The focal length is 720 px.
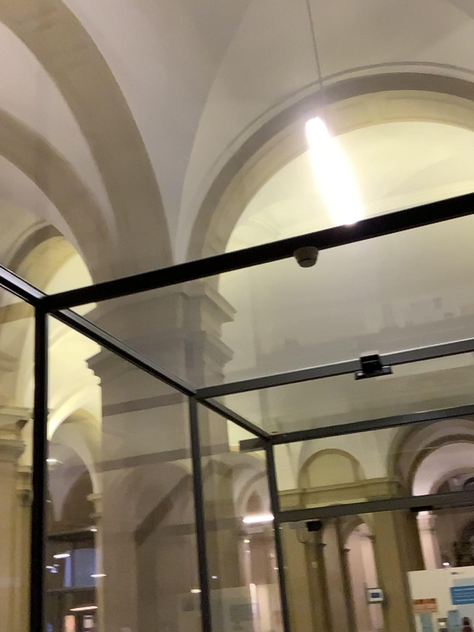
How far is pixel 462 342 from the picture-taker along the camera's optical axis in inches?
189

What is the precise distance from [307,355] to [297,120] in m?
2.57

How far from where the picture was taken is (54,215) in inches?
114

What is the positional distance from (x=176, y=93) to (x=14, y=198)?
882mm

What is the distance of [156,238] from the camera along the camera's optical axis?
3167mm

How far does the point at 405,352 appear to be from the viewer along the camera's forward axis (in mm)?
4905

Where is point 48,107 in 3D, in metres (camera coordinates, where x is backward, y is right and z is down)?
(-2.31, -0.60, -0.67)

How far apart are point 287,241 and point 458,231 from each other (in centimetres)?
79

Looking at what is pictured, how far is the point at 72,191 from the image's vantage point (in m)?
2.76

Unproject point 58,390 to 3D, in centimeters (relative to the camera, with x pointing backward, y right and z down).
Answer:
(-350, -88, 36)

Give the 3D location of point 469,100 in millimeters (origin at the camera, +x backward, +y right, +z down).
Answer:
(-2499, 800, -743)

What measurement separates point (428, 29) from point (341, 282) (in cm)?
174

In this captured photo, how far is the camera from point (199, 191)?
9.35 feet

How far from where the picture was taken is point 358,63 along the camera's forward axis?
2256 millimetres

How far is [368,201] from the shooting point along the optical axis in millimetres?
3062

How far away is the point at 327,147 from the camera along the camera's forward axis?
265cm
